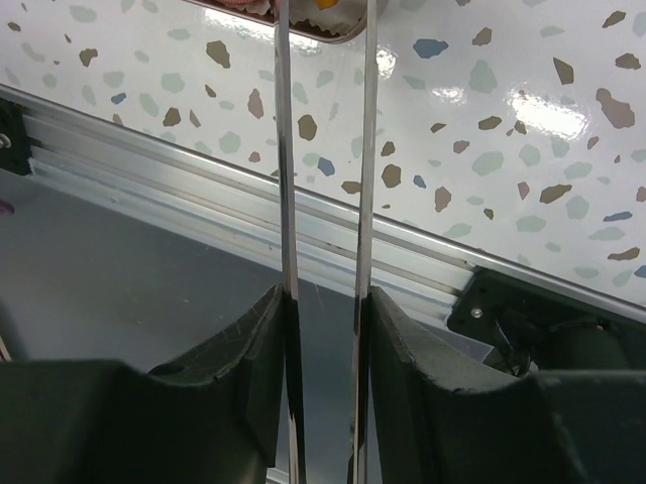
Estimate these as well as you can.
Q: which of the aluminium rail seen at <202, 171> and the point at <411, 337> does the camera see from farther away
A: aluminium rail seen at <202, 171>
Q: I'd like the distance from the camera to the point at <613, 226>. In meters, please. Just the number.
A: 0.273
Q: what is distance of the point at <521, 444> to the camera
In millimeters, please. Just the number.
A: 32
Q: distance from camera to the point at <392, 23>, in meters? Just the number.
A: 0.235
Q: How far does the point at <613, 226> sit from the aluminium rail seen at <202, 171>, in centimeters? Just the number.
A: 31.3
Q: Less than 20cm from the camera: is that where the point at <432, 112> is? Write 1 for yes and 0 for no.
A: 0
